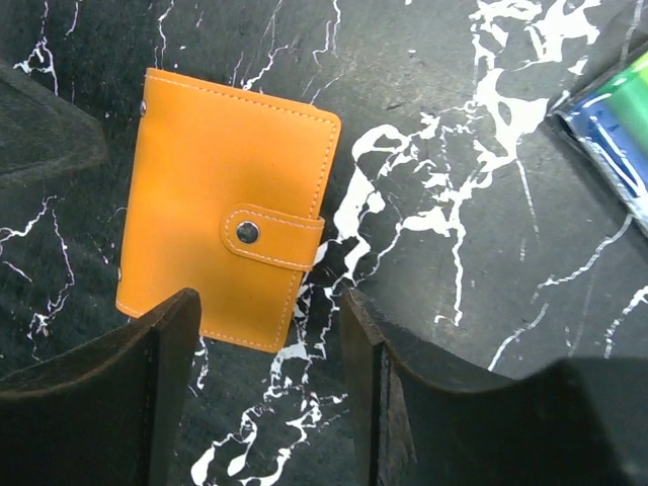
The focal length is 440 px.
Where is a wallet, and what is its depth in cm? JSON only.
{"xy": [236, 146], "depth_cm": 17.0}
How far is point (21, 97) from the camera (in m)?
0.111
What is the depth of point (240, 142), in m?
0.170
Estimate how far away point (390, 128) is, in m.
0.175
